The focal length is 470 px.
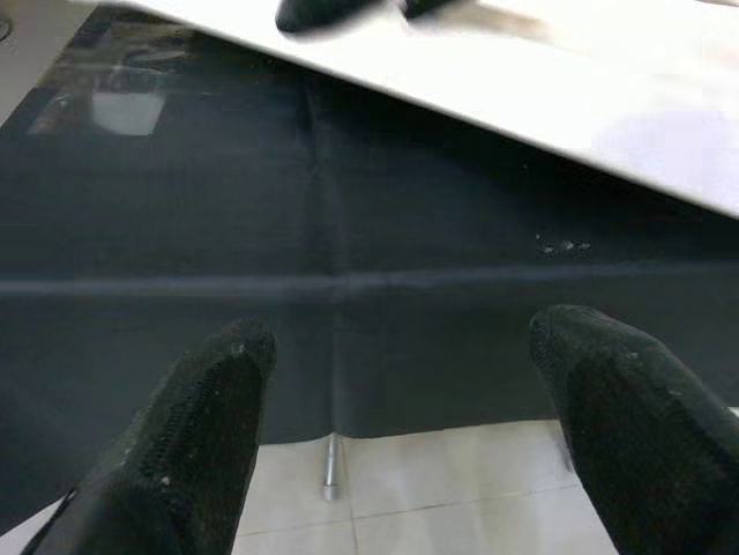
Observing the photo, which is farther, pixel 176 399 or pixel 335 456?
pixel 335 456

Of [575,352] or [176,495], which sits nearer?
[176,495]

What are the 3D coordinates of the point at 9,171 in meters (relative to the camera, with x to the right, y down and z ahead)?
(-0.182, -0.053, 0.232)

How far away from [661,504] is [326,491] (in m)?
0.862

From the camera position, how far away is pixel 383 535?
0.795 m

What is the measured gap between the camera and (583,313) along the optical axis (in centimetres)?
9.2

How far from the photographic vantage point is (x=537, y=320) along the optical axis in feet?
0.333

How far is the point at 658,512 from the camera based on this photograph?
0.062 metres

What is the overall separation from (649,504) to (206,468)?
6.2cm

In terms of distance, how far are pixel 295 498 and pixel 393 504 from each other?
0.175 m

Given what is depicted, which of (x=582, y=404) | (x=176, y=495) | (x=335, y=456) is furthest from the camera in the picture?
(x=335, y=456)

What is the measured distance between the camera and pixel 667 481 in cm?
6.1

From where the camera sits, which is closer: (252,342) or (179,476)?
(179,476)

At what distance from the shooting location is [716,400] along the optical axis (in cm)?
6.3

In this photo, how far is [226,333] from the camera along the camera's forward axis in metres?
0.089

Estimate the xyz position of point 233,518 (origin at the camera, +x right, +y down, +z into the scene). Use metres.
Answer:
(-0.022, 0.038, 0.074)

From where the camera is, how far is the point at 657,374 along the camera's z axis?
6.7cm

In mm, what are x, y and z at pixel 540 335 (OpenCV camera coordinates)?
(35, 12, 97)

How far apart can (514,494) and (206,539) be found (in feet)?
3.025

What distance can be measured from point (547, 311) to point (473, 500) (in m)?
0.860

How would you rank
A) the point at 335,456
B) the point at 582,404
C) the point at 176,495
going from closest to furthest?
the point at 176,495, the point at 582,404, the point at 335,456

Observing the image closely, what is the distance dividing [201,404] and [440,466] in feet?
2.957

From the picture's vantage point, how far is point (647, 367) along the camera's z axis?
68 mm
